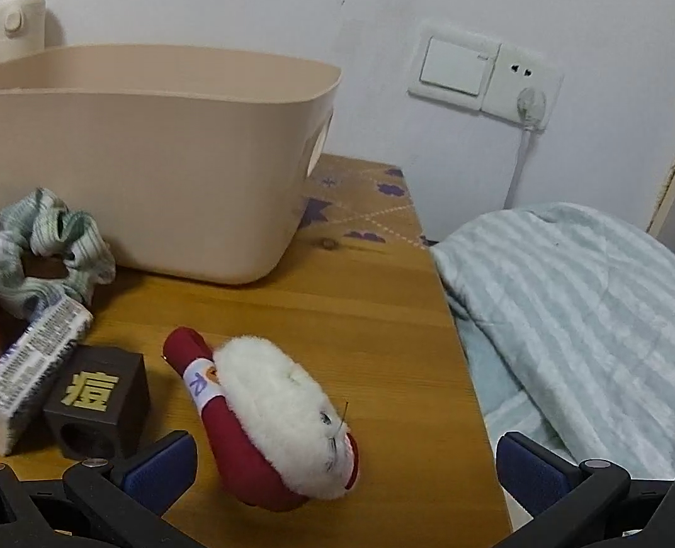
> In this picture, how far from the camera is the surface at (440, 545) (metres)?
0.164 meters
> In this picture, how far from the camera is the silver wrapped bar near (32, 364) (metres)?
0.153 meters
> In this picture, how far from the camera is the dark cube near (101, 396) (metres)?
0.161 meters
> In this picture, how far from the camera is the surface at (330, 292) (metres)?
0.300 meters
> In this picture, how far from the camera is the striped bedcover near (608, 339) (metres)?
0.294 meters
